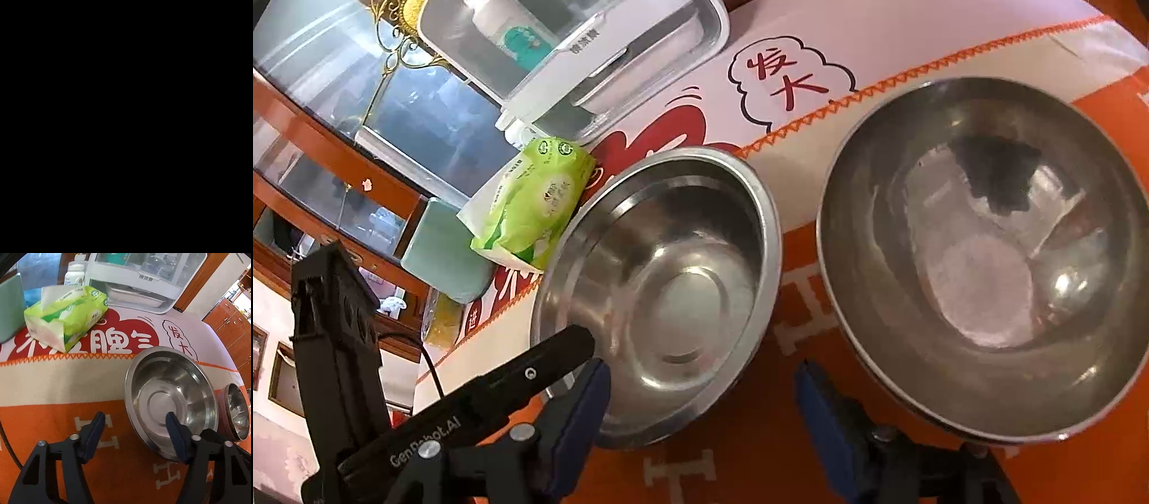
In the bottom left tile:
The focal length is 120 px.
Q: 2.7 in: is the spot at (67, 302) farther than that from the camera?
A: Yes
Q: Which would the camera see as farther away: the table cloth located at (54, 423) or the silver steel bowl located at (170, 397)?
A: silver steel bowl
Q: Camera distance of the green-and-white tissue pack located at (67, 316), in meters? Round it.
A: 0.13
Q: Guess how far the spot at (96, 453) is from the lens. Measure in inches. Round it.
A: 4
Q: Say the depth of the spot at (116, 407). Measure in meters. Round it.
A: 0.15
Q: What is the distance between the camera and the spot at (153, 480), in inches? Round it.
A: 4
